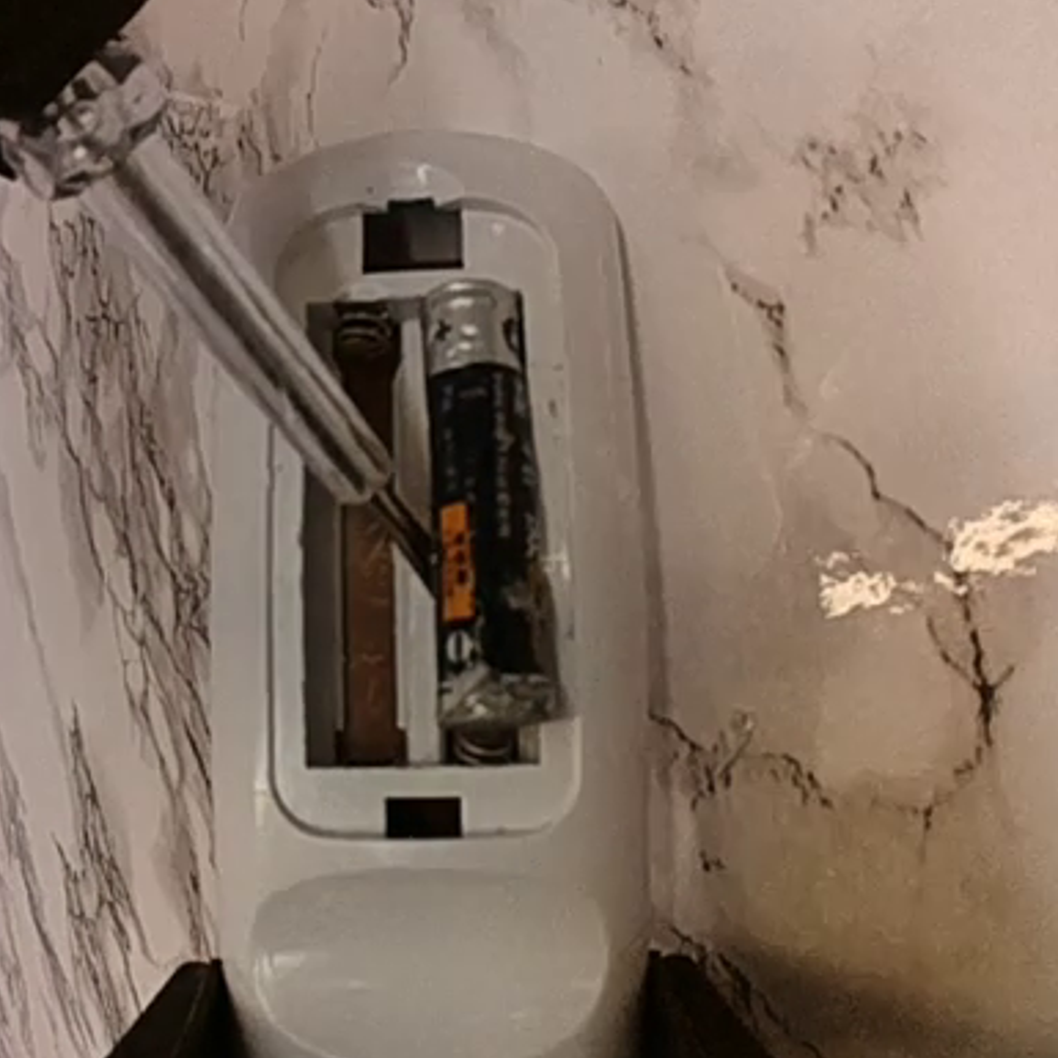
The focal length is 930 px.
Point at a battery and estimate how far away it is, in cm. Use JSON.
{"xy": [498, 630], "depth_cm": 8.0}
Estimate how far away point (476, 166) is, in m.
0.09
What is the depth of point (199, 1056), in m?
0.08
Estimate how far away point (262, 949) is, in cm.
8.0
